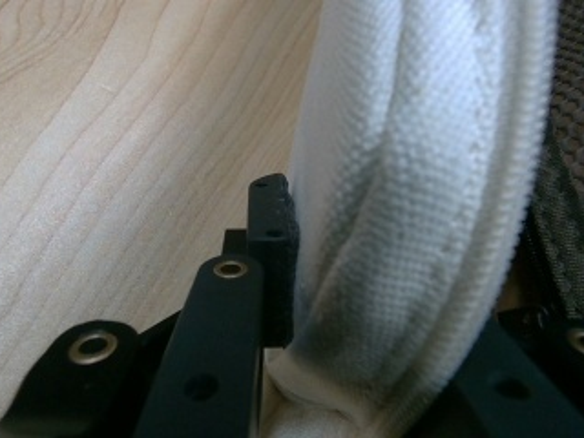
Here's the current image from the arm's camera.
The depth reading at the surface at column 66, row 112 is 13.3 cm.
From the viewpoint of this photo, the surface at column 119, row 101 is 14.1 cm away.
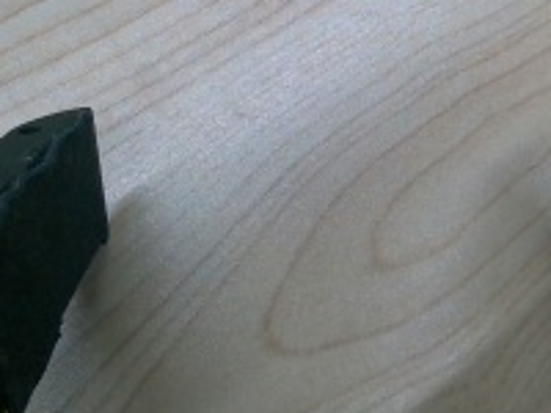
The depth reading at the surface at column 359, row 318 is 9.7 cm.
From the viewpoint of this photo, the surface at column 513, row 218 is 10.2 cm away.
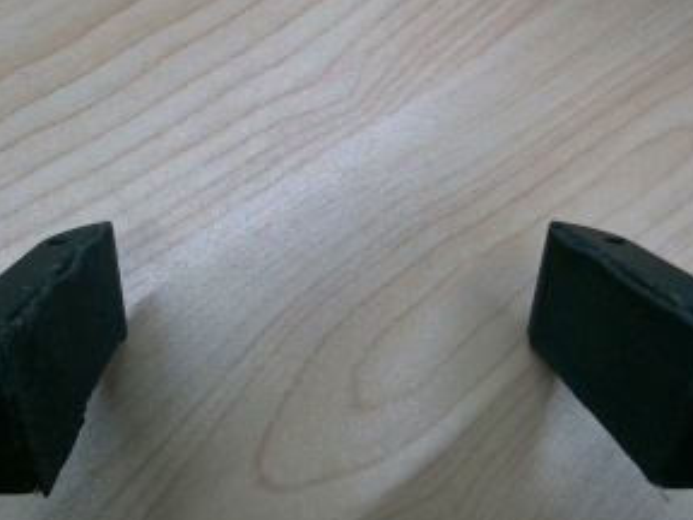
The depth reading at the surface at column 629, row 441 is 7.6 cm.
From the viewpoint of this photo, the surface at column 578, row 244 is 8.4 cm away.
